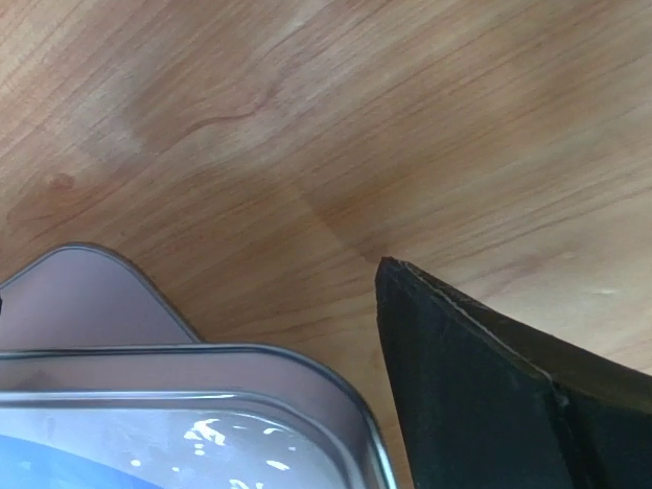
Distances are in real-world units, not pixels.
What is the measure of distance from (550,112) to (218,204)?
0.074 metres

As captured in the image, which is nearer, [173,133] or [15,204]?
[173,133]

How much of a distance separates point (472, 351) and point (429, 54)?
57 millimetres

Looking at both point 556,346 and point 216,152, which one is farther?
point 216,152

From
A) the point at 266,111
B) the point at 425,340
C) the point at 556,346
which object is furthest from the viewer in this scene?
the point at 266,111

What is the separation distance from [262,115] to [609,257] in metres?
0.075

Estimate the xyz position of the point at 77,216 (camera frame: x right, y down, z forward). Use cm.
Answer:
(-6.7, -0.7, 17.5)

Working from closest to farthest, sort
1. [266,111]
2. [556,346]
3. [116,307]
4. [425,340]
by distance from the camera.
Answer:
1. [556,346]
2. [425,340]
3. [266,111]
4. [116,307]

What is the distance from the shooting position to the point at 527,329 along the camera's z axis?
11.0cm

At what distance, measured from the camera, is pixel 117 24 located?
0.140m

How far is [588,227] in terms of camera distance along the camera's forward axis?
5.71 inches

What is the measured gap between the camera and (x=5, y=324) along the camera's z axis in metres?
0.174

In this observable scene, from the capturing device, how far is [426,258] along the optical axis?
15.8cm

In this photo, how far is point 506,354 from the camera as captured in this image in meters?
0.098

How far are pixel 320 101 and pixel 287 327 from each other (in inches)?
2.56

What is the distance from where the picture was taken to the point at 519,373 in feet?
0.301

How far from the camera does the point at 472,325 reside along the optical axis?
0.355 feet

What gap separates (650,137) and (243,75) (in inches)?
3.00

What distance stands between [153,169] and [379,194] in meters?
0.055

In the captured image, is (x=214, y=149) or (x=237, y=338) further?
(x=237, y=338)

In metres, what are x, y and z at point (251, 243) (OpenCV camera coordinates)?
(-0.019, 0.000, 0.167)

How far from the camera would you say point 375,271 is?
6.42 inches

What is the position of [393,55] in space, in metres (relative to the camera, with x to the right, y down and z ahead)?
(0.012, -0.036, 0.133)
